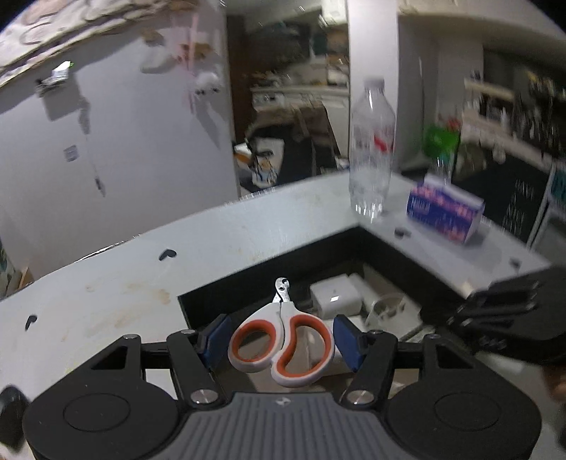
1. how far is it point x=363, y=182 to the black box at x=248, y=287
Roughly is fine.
About 0.26 meters
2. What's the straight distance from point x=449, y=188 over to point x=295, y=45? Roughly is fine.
About 2.95 meters
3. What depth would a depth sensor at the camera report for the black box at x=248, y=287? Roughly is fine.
About 0.23 meters
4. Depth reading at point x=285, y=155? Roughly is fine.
About 1.12 meters
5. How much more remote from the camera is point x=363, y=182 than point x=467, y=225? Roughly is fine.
About 0.07 meters
